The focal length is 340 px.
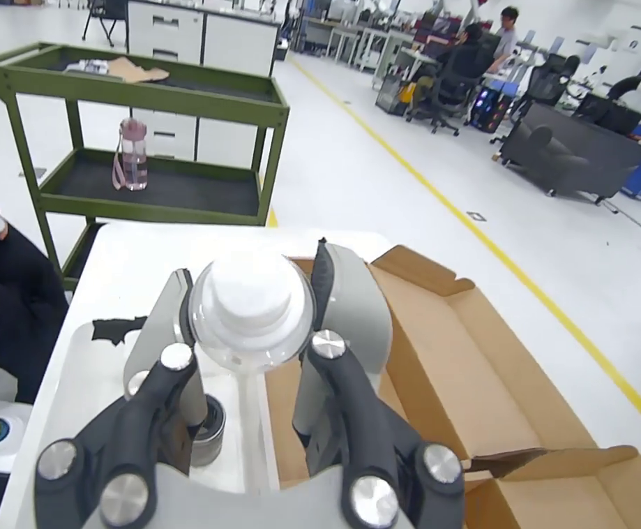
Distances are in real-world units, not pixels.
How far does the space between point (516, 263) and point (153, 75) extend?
202.7 cm

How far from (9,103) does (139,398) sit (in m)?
0.915

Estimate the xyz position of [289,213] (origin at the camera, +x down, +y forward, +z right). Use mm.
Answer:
(-279, 1830, -179)

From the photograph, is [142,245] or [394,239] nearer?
[142,245]

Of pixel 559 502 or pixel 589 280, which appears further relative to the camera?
pixel 589 280

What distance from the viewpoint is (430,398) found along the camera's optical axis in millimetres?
408

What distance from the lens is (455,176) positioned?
287.4 centimetres

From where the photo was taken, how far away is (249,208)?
104.8cm

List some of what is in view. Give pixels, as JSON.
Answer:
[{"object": "clear tray", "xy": [253, 448]}]

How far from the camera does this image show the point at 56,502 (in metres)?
0.053

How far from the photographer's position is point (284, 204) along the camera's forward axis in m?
1.896

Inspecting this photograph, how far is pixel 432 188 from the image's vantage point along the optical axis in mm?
2560

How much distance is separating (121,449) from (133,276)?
51.8 cm

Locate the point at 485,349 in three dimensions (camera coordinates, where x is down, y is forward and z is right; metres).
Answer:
(0.140, 0.582, 0.269)

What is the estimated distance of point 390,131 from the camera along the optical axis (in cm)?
343.1

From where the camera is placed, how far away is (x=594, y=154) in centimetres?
283.3

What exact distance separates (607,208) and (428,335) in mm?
3663
